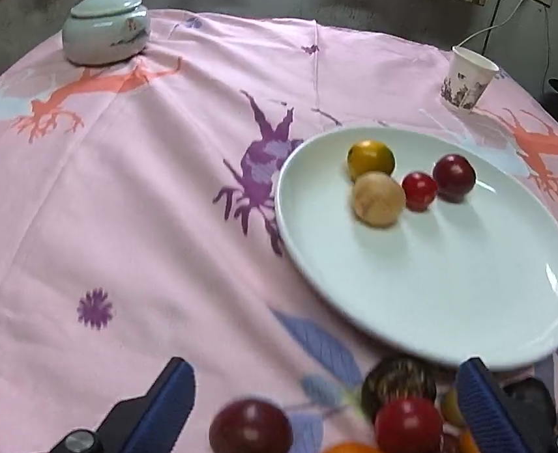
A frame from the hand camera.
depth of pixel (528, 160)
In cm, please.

Estimated at 43.2 cm.

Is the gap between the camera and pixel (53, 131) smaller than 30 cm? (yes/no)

No

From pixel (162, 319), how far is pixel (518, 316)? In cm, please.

I get 24.9 cm.

